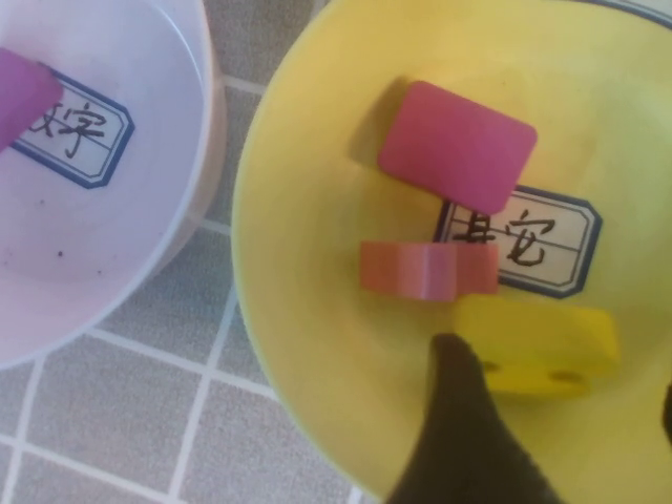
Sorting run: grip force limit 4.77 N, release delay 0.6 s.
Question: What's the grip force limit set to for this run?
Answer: 4.77 N

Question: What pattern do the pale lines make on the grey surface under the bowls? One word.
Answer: grid

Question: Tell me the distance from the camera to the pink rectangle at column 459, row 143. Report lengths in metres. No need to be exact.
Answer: Around 0.15 meters.

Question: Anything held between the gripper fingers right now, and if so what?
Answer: can't tell from this view

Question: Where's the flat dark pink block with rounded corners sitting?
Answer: in the yellow bowl

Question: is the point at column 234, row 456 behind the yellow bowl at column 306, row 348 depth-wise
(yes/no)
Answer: Yes.

